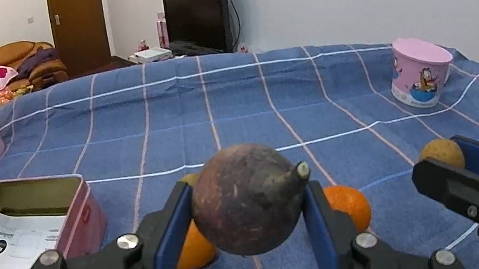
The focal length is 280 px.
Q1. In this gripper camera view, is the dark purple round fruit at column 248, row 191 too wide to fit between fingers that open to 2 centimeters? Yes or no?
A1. yes

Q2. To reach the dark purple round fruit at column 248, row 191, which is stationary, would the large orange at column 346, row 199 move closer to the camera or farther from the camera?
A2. closer

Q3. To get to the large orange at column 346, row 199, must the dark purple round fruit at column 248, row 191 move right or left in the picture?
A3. right

